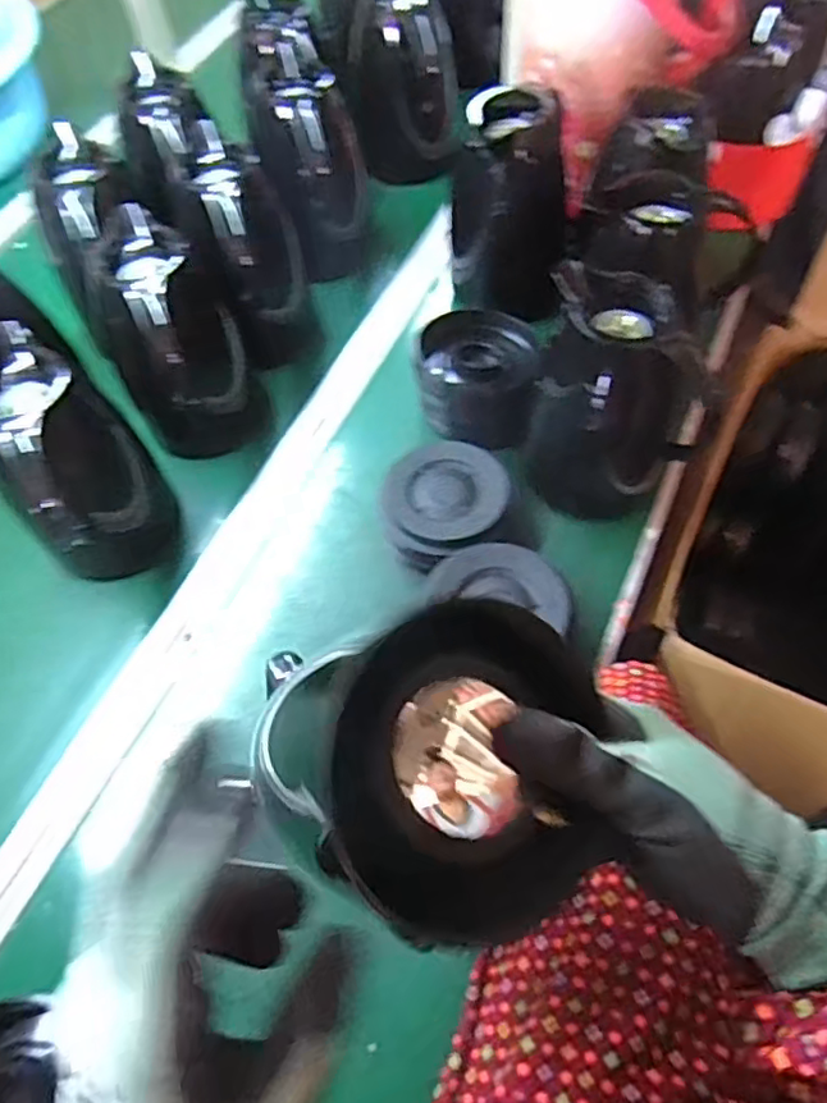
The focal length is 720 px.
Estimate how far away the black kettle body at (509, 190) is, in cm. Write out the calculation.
Edges: (518, 85), (518, 319)
Actual span ≈ 23.5 cm
Span in pixels = 319 - 85 = 234 px
Distance = focal length × actual span / span in pixels = 720 × 23.5 / 234 = 72.3 cm
